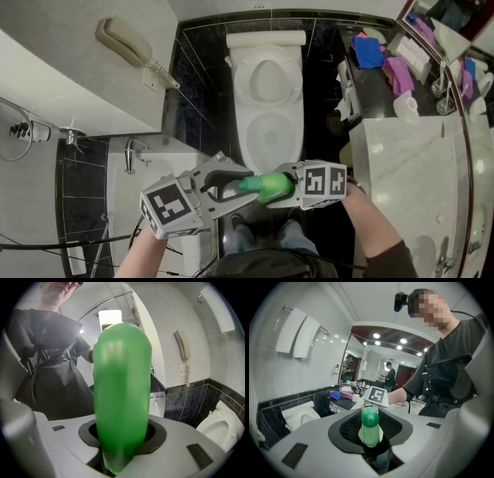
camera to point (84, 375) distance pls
Approx. 1.370 meters

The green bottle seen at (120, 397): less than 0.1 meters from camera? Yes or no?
Yes

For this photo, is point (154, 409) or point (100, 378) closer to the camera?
Point (100, 378)

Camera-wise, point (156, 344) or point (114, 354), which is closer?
Point (114, 354)

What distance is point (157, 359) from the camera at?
Approx. 0.491 meters

